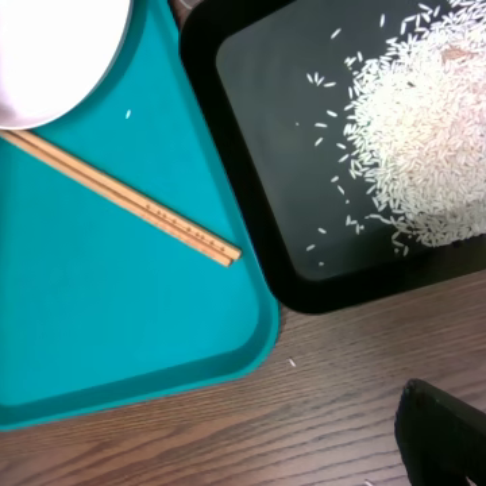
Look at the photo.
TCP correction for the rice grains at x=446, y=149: 145 mm right and 17 mm up
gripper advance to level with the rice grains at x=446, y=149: 172 mm
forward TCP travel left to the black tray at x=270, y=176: 200 mm
